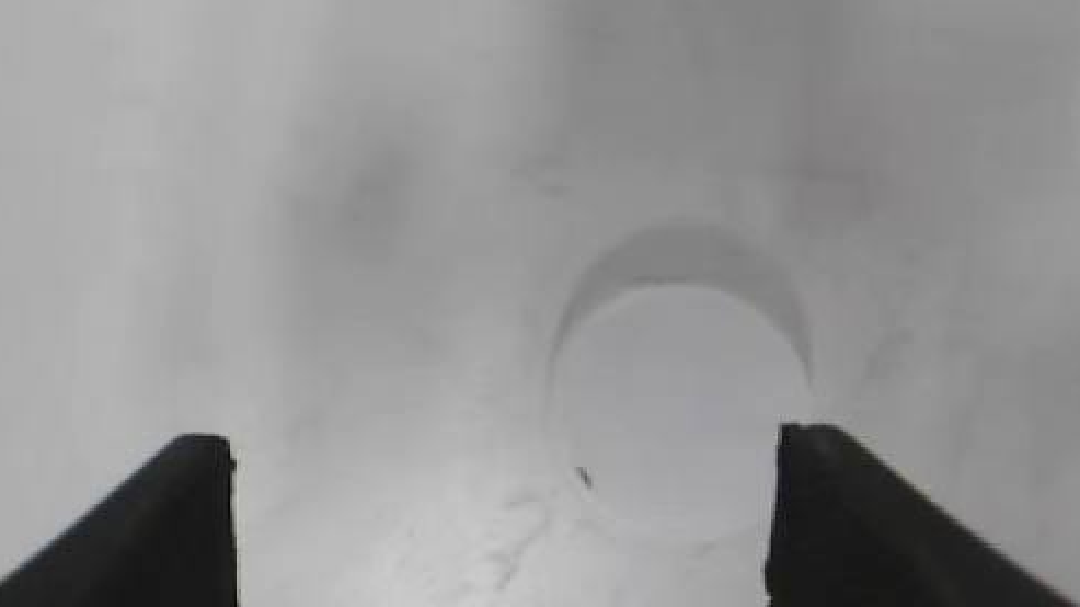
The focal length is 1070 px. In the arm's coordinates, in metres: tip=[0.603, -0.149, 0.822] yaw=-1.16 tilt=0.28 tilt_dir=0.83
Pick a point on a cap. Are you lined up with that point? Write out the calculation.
Cap: pixel (678, 378)
Spot straight below the gripper: (528, 423)
Gap right in the picture ≈ 0.021 m
Gap up in the picture ≈ 0.007 m
Picture right, in the arm's axes = (cos(yaw), sin(yaw)) = (cos(-1.16), sin(-1.16)) = (0.399, -0.917)
Picture up, in the arm's axes = (-sin(yaw), cos(yaw)) = (0.917, 0.399)
Move = gap right · picture right + gap up · picture up = 0.021 · (0.399, -0.917) + 0.007 · (0.917, 0.399) = (0.015, -0.016) m
Target = tip + move = (0.603, -0.149) + (0.015, -0.016) = (0.618, -0.165) m
Length of the move = √(0.015² + (-0.016)²) = 0.022 m
Lined up (within 0.02 m)? 0.022 ≥ 0.02, so no
